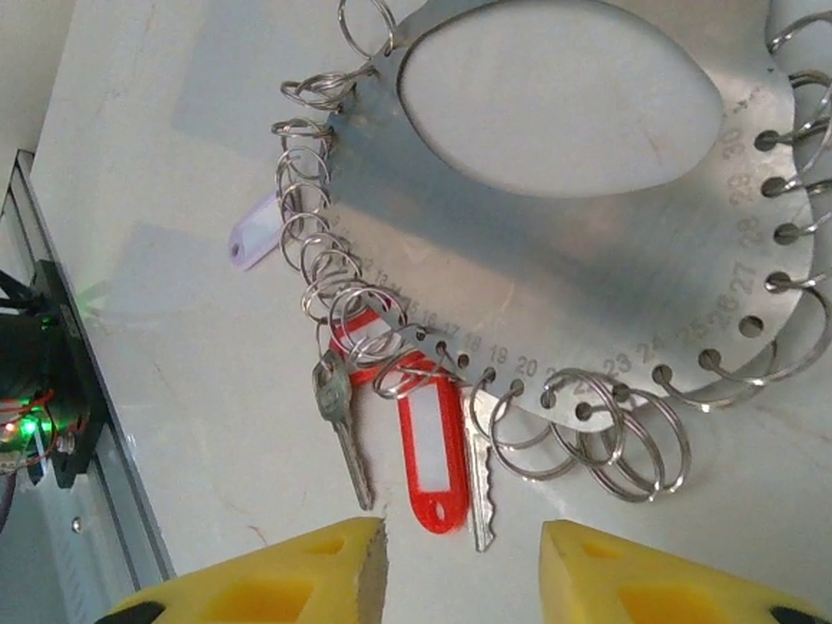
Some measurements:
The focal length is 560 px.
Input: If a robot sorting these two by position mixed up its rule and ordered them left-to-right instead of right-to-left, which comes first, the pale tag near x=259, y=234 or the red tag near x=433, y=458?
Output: The pale tag.
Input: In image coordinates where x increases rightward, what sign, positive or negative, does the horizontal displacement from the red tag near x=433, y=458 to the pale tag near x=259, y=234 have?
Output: Negative.
